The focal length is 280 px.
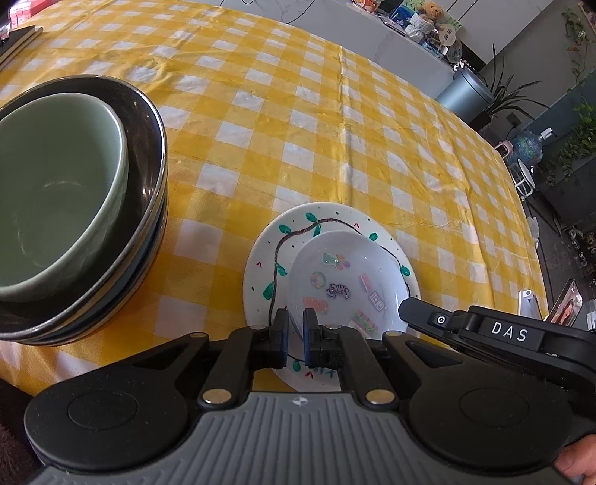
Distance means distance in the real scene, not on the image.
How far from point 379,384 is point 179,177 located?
0.193 meters

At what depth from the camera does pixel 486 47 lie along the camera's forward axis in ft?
3.715

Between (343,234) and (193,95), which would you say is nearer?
(343,234)

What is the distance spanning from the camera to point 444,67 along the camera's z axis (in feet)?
3.902

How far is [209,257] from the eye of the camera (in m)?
0.181

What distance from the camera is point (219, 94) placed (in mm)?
244

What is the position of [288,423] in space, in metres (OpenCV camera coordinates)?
(-0.002, 0.037, 0.051)

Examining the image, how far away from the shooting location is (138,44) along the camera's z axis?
23.0 centimetres

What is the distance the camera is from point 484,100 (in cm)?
110.9

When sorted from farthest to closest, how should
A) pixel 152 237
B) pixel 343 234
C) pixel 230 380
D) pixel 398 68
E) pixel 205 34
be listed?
pixel 398 68
pixel 205 34
pixel 343 234
pixel 152 237
pixel 230 380

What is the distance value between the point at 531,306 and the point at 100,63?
0.680 metres

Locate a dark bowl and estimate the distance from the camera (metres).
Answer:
[145, 127], 0.095 metres

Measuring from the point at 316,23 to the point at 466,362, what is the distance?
1554 mm

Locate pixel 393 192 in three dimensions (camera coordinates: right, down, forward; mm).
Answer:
(103, -62, 287)

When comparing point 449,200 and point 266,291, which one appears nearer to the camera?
point 266,291

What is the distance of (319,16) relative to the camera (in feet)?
3.387

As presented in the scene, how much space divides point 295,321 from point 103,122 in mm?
149

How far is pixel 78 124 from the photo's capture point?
9.0cm

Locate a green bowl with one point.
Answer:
[56, 202]
